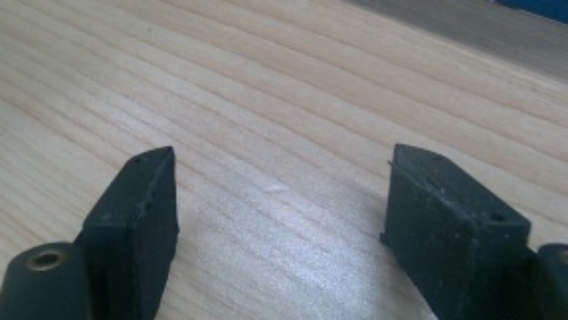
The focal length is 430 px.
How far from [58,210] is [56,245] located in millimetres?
58

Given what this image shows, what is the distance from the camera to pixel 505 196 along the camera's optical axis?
4.61 inches

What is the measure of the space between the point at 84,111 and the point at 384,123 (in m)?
0.093

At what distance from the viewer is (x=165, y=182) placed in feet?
0.279

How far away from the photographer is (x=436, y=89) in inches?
5.31

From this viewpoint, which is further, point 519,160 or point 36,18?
point 36,18

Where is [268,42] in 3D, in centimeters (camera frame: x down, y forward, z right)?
(-4.0, 14.6, -0.6)

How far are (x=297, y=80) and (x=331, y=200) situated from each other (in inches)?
1.68

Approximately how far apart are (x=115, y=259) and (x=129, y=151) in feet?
0.212

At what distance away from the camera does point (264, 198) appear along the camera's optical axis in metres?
0.117

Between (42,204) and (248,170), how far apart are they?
5.9 centimetres

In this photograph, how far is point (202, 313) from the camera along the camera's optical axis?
0.334 ft

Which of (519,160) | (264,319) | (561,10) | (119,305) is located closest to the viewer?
(119,305)

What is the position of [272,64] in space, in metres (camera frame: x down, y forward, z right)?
(-0.032, 0.141, -0.004)

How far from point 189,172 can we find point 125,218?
0.056 meters

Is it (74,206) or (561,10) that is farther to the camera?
(561,10)

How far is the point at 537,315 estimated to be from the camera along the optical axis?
2.54 inches

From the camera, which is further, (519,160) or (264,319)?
(519,160)

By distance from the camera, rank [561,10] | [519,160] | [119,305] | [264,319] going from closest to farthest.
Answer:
1. [119,305]
2. [264,319]
3. [519,160]
4. [561,10]

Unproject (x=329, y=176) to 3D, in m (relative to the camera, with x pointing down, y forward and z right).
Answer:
(0.005, 0.120, 0.012)

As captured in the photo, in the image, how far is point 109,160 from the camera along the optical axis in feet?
0.403

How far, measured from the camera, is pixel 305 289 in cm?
10.5

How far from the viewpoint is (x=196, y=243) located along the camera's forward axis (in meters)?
0.110
